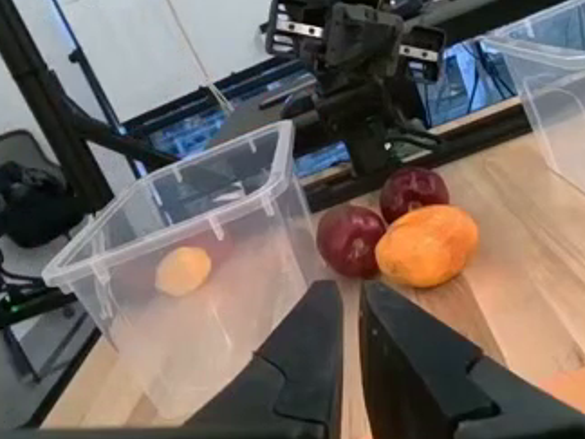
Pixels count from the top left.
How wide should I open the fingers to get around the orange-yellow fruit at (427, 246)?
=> A gripper closing on the orange-yellow fruit at (427, 246) needs an opening of about 7.8 centimetres.
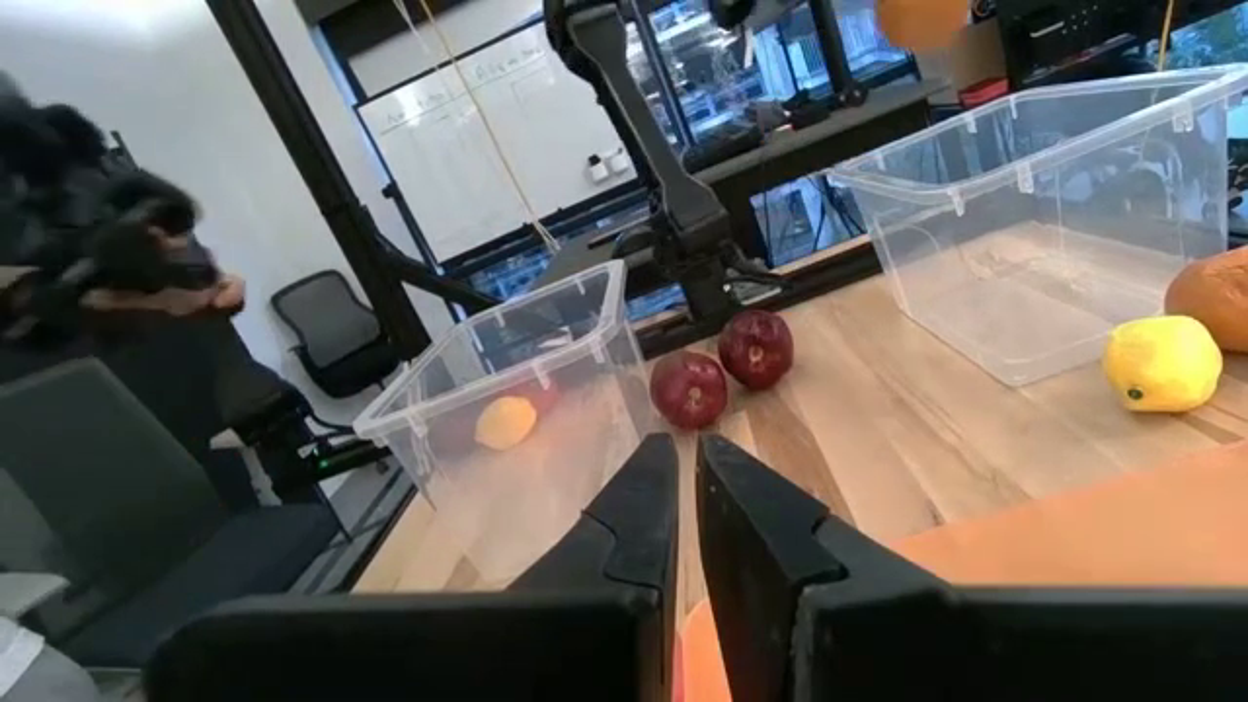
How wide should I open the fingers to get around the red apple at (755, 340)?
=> A gripper closing on the red apple at (755, 340) needs an opening of about 6.6 centimetres.
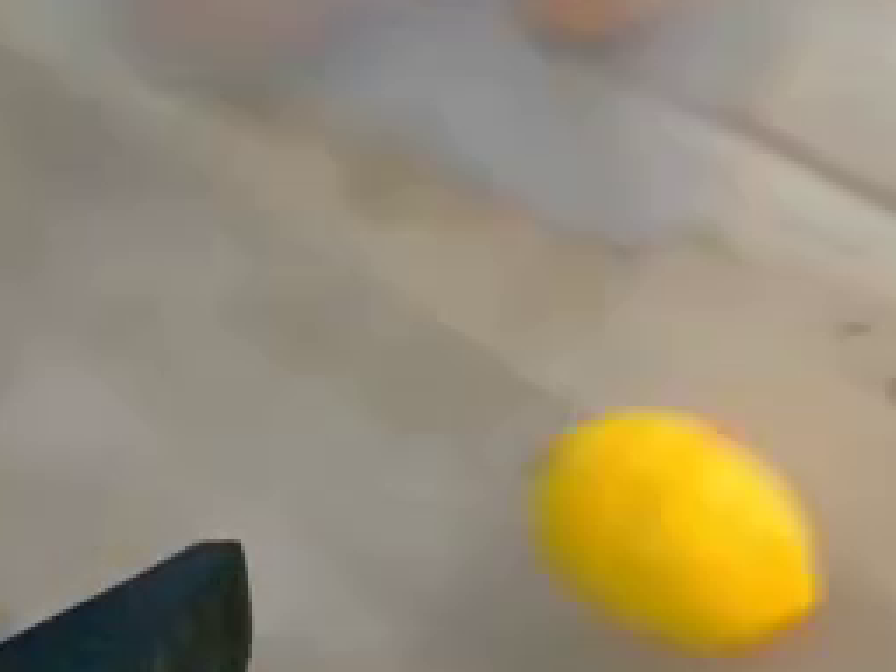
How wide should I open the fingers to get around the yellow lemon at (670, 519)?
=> A gripper closing on the yellow lemon at (670, 519) needs an opening of about 4.6 centimetres.
